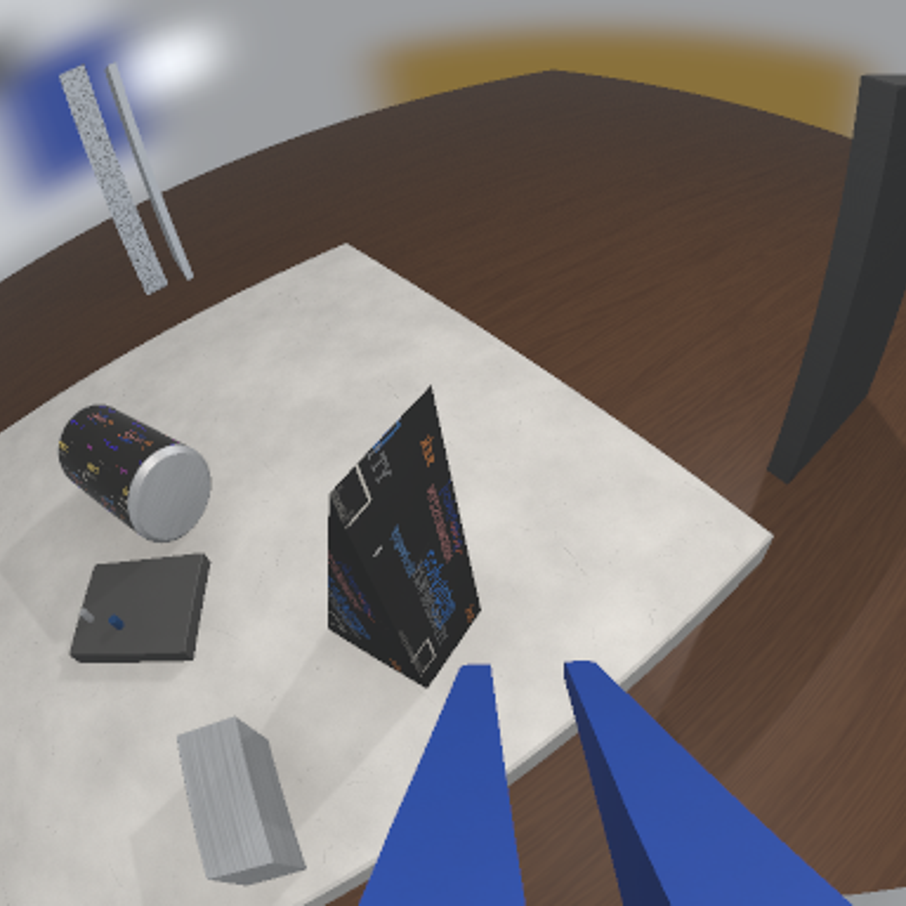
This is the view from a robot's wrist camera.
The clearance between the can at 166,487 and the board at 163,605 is 10 mm.
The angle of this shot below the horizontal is 45°.
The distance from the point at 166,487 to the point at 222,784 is 189 mm.
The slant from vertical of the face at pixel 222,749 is 90°.
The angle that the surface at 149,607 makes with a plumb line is 90°.
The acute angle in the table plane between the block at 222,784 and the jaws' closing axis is 68°.
